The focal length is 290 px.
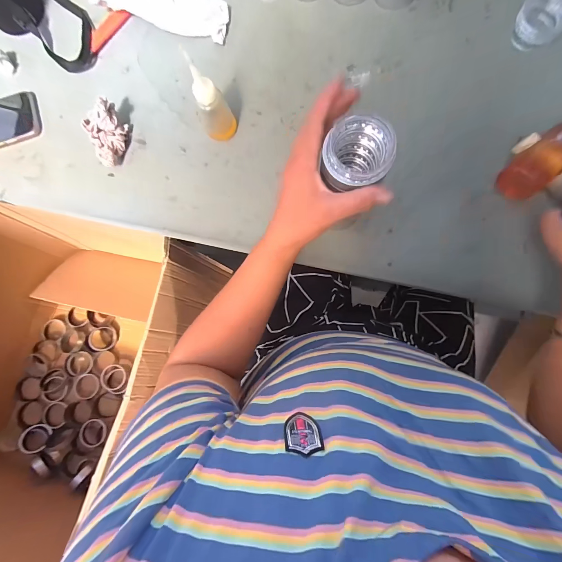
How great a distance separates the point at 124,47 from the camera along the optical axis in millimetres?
494

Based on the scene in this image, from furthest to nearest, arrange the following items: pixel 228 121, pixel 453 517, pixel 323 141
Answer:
pixel 228 121 > pixel 323 141 > pixel 453 517

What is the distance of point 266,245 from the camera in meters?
0.318

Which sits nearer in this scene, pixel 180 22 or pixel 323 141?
pixel 323 141

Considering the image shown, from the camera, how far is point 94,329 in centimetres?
88.4

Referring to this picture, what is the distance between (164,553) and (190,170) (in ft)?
1.535

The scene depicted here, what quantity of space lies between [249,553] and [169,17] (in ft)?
2.260

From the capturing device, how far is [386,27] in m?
0.459

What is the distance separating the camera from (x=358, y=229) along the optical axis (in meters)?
0.449

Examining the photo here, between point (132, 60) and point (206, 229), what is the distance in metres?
0.333

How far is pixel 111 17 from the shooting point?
495 mm

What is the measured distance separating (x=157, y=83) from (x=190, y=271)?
13.13 inches

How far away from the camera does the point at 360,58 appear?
46.0 cm

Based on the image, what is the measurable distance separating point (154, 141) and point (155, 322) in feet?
1.044

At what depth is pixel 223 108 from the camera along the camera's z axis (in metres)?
0.429

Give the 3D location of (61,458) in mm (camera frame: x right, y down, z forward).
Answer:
(-584, 474, 761)

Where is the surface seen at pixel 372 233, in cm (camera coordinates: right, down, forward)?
(14.2, -7.4, 44.3)

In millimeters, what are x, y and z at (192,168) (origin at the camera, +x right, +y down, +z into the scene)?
(-146, -186, 473)

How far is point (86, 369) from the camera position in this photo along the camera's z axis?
861 millimetres

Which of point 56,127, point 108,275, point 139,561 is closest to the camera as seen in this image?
point 139,561

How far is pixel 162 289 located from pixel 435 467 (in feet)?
1.590

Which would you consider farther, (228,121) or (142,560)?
(228,121)

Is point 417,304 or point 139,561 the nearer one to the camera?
point 139,561
